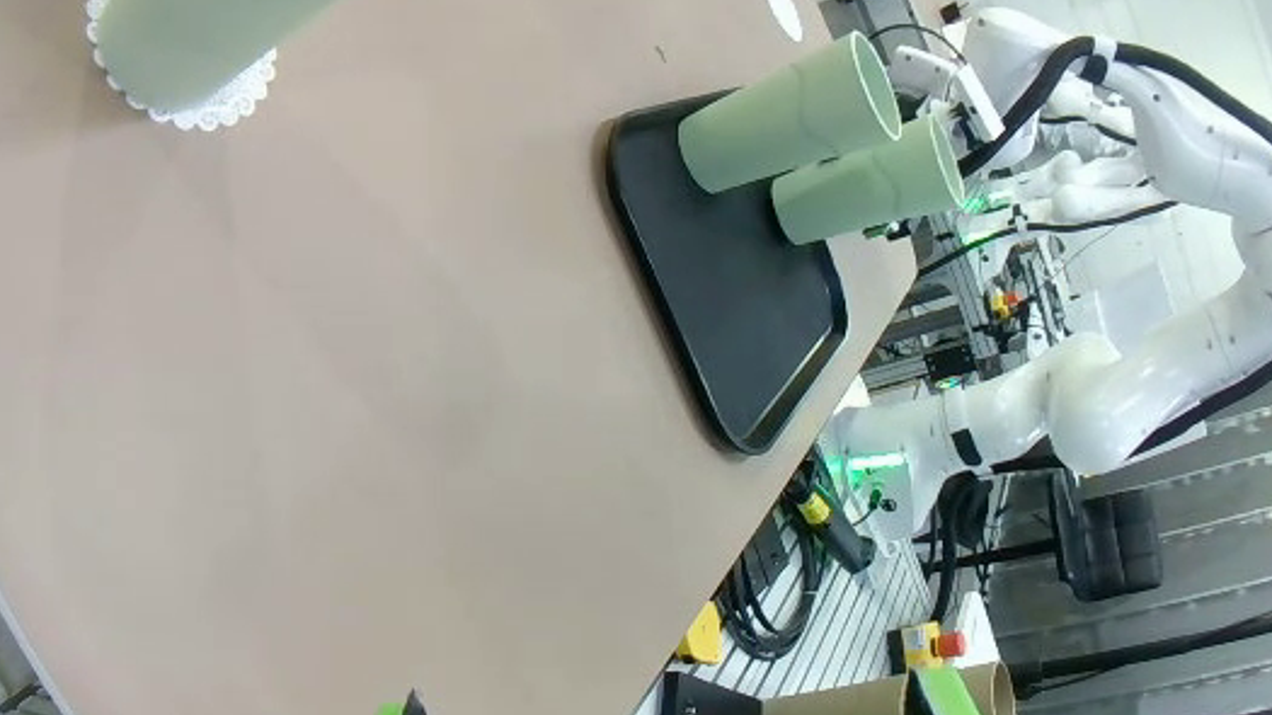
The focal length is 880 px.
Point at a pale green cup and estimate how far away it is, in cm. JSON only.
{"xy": [827, 103], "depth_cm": 58.1}
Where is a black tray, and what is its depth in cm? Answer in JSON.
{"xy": [752, 301], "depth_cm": 71.1}
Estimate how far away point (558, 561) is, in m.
0.45
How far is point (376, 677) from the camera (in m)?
0.34
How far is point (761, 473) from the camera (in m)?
0.66
